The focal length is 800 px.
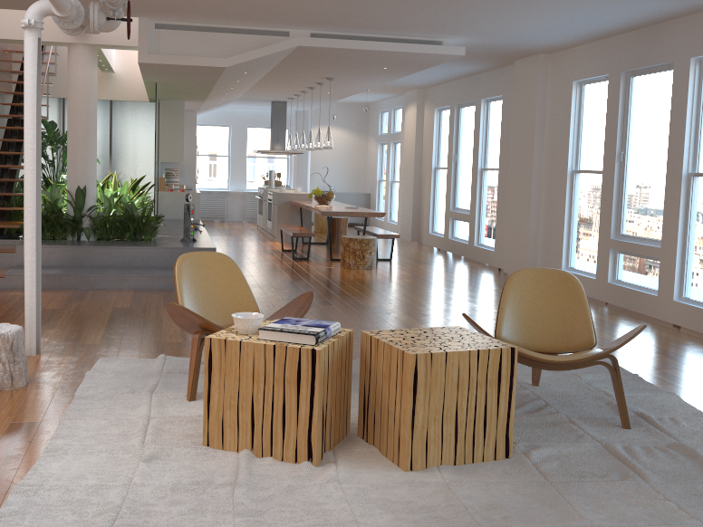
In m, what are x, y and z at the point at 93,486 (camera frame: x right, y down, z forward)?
(-1.02, 0.88, 3.15)

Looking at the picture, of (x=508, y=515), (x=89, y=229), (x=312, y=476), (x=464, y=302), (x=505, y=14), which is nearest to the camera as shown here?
(x=508, y=515)

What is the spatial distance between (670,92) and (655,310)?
1999mm

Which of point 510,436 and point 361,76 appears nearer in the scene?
point 510,436

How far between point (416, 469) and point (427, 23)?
5.36m

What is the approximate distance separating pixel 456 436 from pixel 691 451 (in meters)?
1.17

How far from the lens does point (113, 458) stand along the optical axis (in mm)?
3469

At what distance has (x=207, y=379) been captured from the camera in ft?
11.8

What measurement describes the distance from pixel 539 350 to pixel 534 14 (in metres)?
3.75

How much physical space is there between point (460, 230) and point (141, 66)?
6100 millimetres

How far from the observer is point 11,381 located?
14.5 feet

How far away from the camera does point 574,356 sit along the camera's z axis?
4.16 metres

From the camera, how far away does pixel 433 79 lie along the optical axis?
41.1ft

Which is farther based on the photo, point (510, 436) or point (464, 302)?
point (464, 302)

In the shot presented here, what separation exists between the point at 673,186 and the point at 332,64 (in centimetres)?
426

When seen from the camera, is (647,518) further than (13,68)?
No

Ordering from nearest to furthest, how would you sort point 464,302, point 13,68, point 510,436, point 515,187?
point 510,436 → point 464,302 → point 515,187 → point 13,68

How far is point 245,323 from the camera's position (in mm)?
3651

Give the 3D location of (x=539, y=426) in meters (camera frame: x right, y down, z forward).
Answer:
(0.96, 0.83, 4.19)

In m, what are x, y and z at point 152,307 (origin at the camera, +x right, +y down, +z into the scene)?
(-1.77, 0.39, 7.08)

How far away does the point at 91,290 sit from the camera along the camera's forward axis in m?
7.87

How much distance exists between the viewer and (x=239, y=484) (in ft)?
10.5

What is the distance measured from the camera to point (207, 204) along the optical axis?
706 inches
